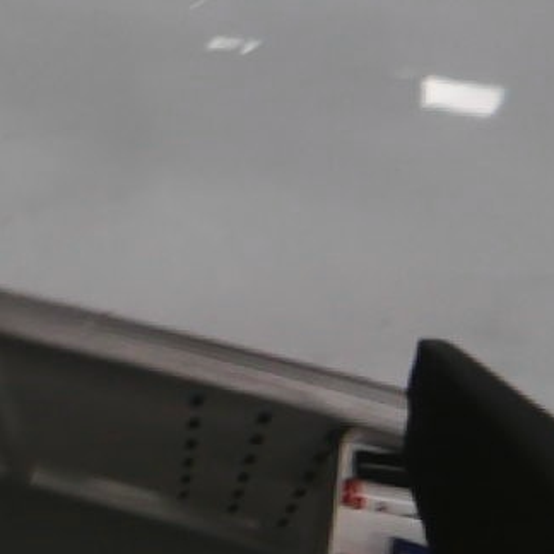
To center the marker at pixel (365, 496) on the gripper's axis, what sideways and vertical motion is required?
right 10.7 centimetres / down 24.3 centimetres
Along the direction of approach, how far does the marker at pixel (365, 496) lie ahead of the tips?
25.9 centimetres
